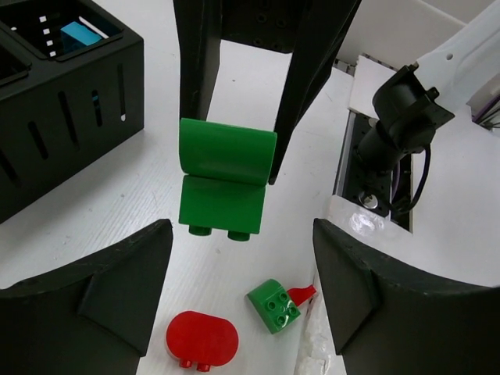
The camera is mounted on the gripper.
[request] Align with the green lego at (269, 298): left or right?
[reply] right
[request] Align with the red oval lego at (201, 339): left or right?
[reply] left
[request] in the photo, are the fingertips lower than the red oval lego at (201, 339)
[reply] no
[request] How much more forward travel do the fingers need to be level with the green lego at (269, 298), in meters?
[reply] 0.028
